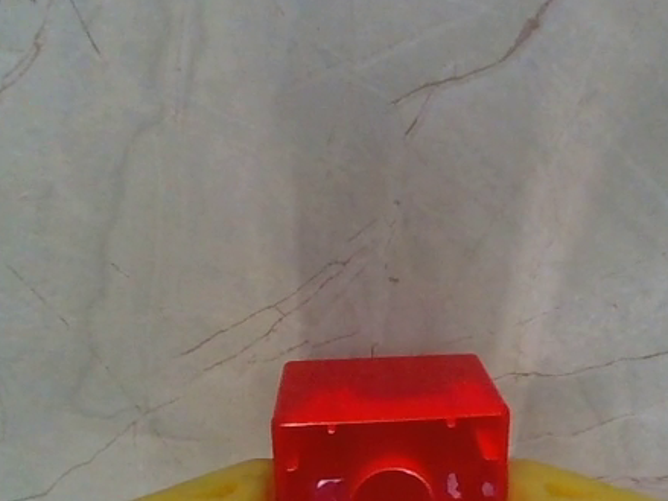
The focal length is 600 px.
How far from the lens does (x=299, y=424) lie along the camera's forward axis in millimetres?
78

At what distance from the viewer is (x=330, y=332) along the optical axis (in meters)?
0.100

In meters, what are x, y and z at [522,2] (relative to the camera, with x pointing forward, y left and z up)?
(0.089, -0.029, 0.038)

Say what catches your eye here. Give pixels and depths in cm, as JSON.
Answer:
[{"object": "red brick", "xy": [393, 500], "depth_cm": 8.3}, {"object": "marbled table", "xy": [394, 127], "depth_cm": 9.3}]

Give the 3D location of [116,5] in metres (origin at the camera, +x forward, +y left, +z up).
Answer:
(0.090, 0.031, 0.036)

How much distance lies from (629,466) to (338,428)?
0.206ft

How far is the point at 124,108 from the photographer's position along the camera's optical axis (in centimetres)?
9.3

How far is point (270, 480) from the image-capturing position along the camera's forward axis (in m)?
0.083

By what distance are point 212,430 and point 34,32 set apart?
68 mm

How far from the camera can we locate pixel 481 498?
8.2 cm

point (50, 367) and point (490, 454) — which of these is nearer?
point (490, 454)

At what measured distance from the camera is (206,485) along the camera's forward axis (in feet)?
0.267

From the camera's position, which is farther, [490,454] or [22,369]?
[22,369]

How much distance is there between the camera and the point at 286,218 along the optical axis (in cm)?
9.6

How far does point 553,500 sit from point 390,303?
4.0 centimetres

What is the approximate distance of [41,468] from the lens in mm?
106

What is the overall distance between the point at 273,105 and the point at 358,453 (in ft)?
0.172
